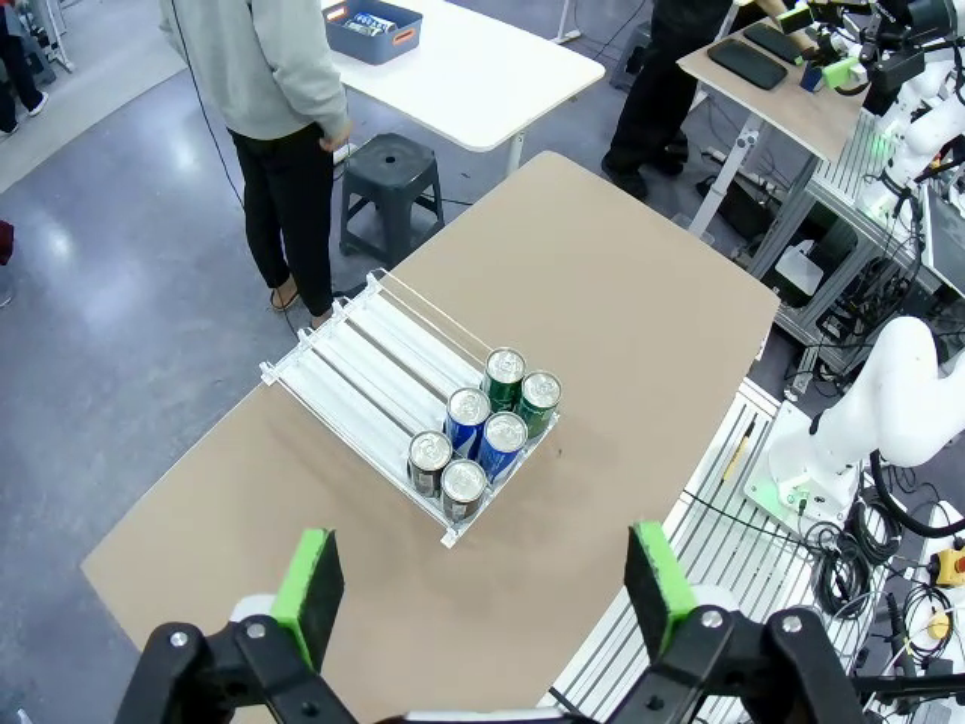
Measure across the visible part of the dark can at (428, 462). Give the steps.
Real size ~ 4.4 cm
Endpoints: (409, 456), (444, 468)
Apparent size = sqrt((444 - 409)**2 + (468 - 456)**2) = 37 px
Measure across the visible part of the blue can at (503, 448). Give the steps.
Real size ~ 4.8 cm
Endpoints: (483, 437), (517, 456)
Apparent size = sqrt((517 - 483)**2 + (456 - 437)**2) = 39 px
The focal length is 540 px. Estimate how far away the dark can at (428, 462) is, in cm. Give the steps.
Distance from the camera = focal length * real size / apparent size = 540 * 4.4 / 37 = 64.2 cm
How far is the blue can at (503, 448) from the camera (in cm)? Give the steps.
Distance from the camera = focal length * real size / apparent size = 540 * 4.8 / 39 = 66.5 cm
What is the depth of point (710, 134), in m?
2.836
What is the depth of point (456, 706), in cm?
59.2
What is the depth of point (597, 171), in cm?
247.1
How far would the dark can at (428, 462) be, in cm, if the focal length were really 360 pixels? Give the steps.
Distance from the camera = focal length * real size / apparent size = 360 * 4.4 / 37 = 42.8 cm
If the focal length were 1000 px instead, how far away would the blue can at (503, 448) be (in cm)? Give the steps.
Distance from the camera = focal length * real size / apparent size = 1000 * 4.8 / 39 = 123.1 cm
